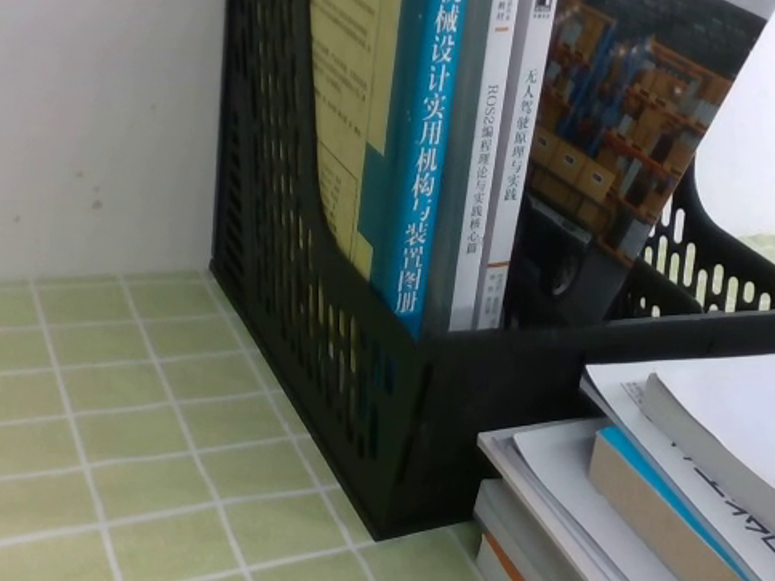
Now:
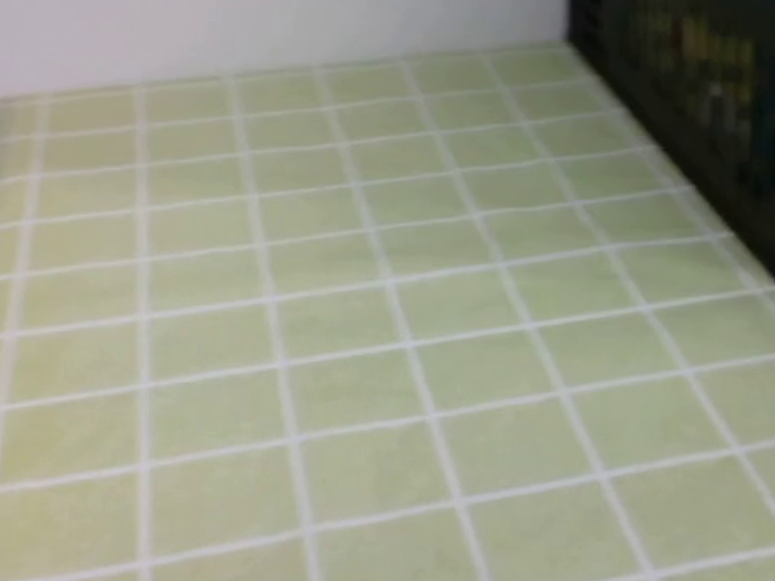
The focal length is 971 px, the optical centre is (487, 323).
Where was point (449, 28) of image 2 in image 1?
[89, 254]
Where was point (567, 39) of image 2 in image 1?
[212, 270]
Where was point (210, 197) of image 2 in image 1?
out of view
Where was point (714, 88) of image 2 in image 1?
[330, 350]
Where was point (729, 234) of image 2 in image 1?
[336, 486]
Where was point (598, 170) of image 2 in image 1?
[222, 415]
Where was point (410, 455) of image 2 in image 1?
out of view
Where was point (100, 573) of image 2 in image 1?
out of view
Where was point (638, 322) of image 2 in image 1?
out of view
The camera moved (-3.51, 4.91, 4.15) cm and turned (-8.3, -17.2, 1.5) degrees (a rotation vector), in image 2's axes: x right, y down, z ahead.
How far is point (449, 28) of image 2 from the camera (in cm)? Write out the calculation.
Same point in image 1: (89, 254)
Lens distortion: small
Without the rotation = (89, 254) rotated by (8.3, 17.2, -1.5) degrees = (393, 126)
Shift in y = 126 - 28 = 98 px
Pixels from centre = 126 - 323 = -197 px
Depth = (focal length × move down - pixels from centre × move ahead) / shift = (971 × 4.91 - (-197) × 4.15) / 98 = (4767.61 - (-817.55)) / 98 = 5585.16 / 98 = 57.0 cm
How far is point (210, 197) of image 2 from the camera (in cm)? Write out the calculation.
Same point in image 1: out of view, so can't triangulate
Estimated depth ≈ 45.6 cm
